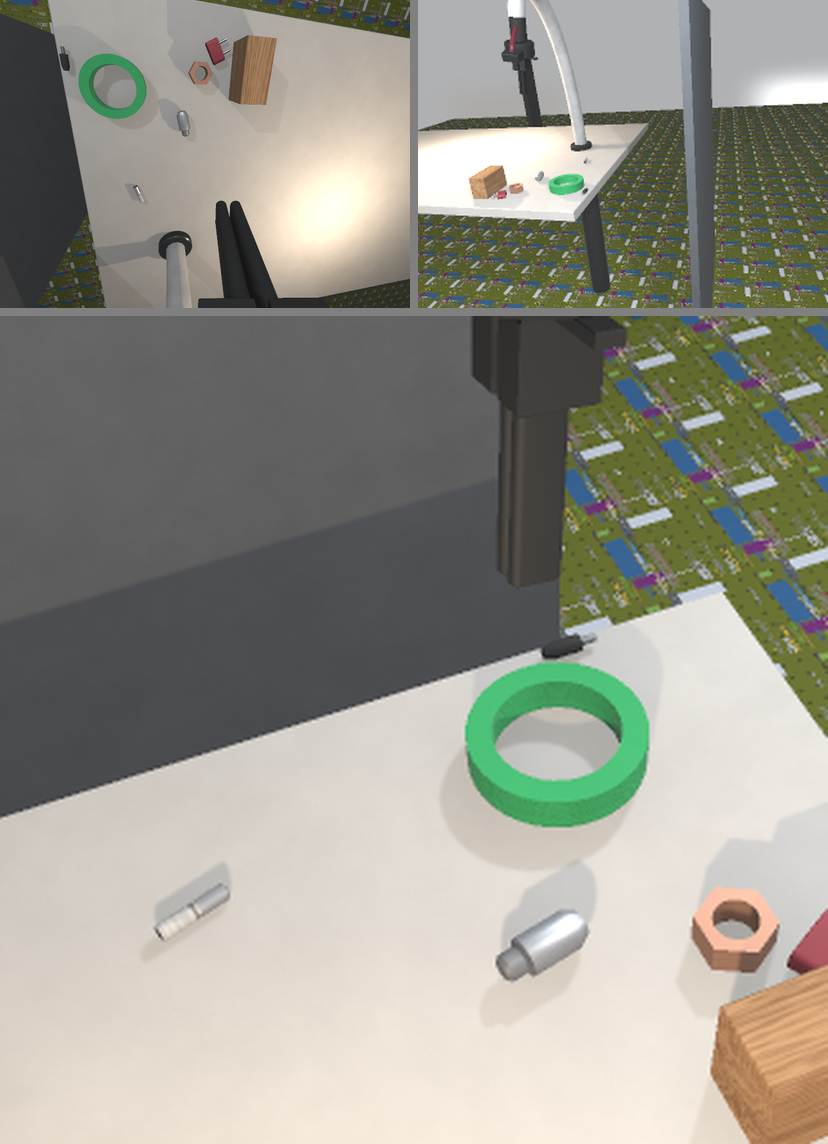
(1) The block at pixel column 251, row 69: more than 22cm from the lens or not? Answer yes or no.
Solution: Yes.
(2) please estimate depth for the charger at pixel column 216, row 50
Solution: 34.2cm.
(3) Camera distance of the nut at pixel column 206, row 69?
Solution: 34.7cm.
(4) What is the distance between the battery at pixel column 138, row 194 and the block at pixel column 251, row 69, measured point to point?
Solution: 34.5cm.
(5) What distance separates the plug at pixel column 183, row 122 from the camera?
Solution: 37.0cm.
